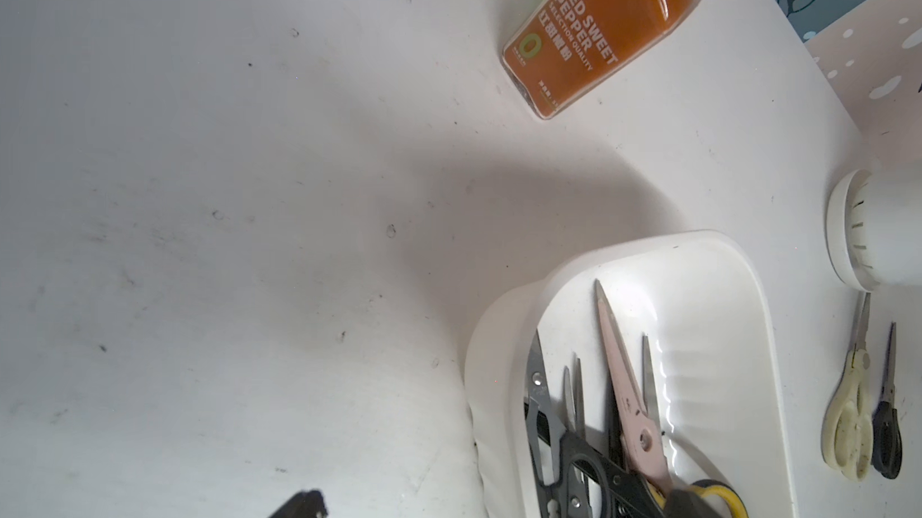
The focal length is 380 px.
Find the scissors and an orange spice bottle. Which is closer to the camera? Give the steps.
Scissors: pixel (888, 452), depth ≈ 41.2 cm
Orange spice bottle: pixel (611, 8), depth ≈ 14.8 cm
Depths: 14.8 < 41.2
Closer: orange spice bottle
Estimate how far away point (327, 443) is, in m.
0.154
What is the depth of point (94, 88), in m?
0.125
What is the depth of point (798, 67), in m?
0.367
